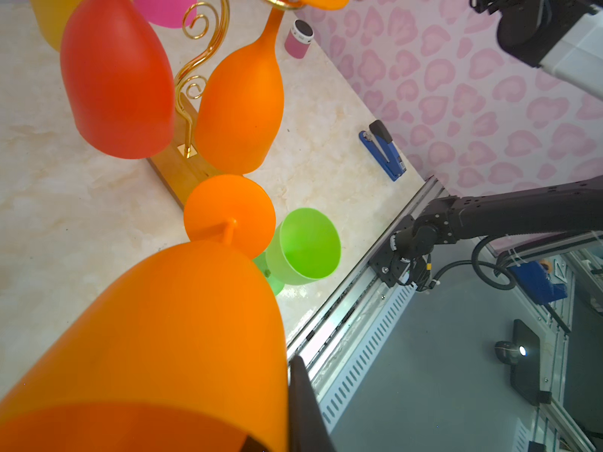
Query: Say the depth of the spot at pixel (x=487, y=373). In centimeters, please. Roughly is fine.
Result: 58 centimetres
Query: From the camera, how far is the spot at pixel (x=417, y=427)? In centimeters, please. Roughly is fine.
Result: 46 centimetres
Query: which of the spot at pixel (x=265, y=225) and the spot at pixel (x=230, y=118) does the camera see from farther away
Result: The spot at pixel (x=230, y=118)
